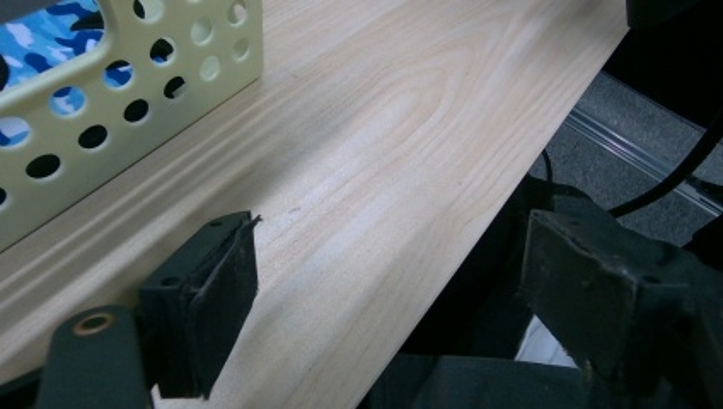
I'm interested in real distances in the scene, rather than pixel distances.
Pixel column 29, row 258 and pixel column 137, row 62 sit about 68 millimeters from each other.
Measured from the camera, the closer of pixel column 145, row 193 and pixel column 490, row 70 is pixel column 145, row 193.
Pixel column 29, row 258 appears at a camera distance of 112 millimeters.
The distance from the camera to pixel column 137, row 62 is 107 millimeters.
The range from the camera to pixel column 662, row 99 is 1116 millimeters.
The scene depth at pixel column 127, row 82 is 118 millimeters.
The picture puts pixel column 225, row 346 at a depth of 74 millimeters.
